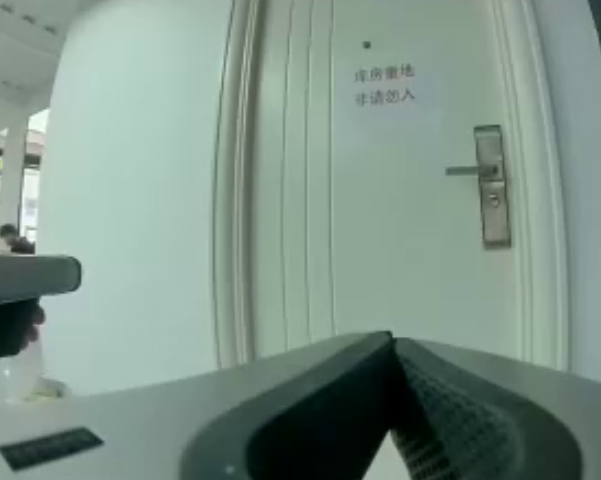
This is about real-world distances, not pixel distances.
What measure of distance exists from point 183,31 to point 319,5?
0.576 m

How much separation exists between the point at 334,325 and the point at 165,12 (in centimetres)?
141.5

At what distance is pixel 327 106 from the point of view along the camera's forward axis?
0.963m

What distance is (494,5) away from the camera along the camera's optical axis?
2.250ft

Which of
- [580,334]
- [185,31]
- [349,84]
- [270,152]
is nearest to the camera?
[580,334]

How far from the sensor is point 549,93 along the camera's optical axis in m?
0.633

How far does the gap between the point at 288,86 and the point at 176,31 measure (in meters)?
0.606

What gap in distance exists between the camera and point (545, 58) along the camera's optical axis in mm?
630

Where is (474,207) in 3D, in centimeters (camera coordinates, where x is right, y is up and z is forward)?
(45.4, 7.6, 78.6)

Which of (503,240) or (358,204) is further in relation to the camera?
(358,204)

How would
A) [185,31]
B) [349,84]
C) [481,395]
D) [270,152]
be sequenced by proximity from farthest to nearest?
[185,31], [270,152], [349,84], [481,395]

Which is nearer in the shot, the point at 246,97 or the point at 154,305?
the point at 246,97

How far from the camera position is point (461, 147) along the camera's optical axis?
0.791m

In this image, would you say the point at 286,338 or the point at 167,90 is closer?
the point at 286,338

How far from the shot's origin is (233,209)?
1.082 metres

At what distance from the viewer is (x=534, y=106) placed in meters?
0.651

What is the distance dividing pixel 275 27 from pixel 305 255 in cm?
79.5

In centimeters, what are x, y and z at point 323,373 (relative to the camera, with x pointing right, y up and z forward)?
(0.5, -3.6, 9.0)

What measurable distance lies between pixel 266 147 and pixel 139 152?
1.843ft

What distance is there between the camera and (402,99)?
858 millimetres

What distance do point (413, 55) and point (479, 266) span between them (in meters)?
0.646

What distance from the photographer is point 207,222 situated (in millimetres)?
1115

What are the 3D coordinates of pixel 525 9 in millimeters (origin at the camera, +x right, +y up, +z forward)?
(598, 639, 628)
